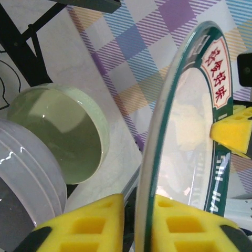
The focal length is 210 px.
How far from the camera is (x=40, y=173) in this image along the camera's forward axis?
17.4 centimetres

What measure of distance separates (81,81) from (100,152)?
0.352 m

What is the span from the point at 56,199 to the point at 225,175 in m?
0.176

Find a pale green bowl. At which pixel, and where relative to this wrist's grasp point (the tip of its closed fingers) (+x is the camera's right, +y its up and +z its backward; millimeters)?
(60, 133), offset (-114, 23, -257)

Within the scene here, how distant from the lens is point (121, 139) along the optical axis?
644 mm

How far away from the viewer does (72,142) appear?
0.348 metres

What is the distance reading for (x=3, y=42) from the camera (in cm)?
36.9

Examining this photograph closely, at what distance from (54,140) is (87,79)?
0.314 meters

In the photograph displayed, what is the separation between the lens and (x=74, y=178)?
31.3cm

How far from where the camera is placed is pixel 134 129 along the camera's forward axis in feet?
2.629

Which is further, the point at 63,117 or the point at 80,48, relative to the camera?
the point at 80,48

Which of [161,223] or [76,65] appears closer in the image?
[161,223]

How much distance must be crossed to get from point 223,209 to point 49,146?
271 millimetres

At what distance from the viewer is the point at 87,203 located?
1.404 ft

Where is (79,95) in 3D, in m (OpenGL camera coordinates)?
(-0.060, 0.039, -0.268)

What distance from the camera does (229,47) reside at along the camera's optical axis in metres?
0.609

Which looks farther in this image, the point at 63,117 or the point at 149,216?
the point at 63,117

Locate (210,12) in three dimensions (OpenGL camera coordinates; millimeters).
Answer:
(254, 340, -604)
